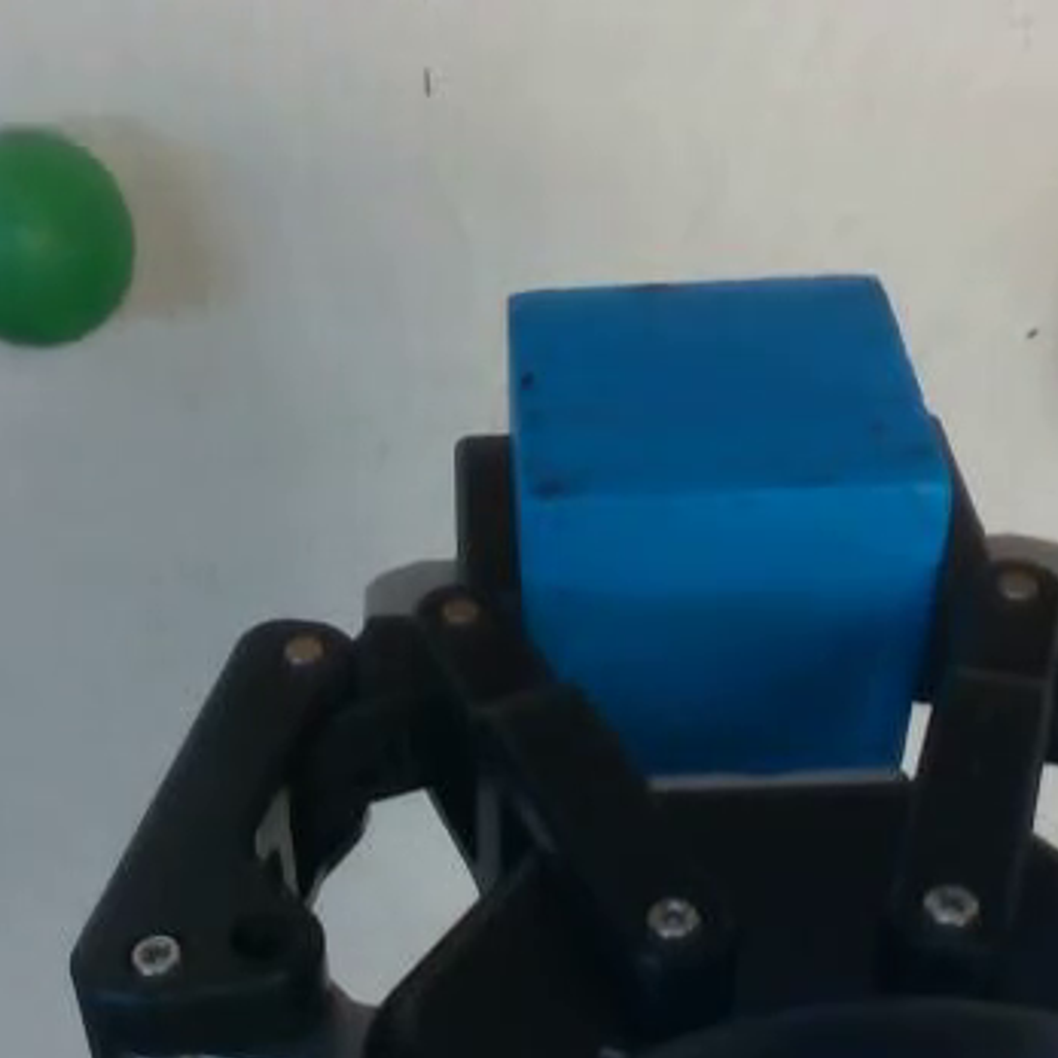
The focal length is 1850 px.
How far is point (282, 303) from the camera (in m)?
0.43
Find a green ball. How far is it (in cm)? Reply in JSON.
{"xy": [28, 230], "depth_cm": 37.6}
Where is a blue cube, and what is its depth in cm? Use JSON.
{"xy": [733, 489], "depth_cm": 17.9}
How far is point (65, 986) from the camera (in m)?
0.59
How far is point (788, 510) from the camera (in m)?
0.18
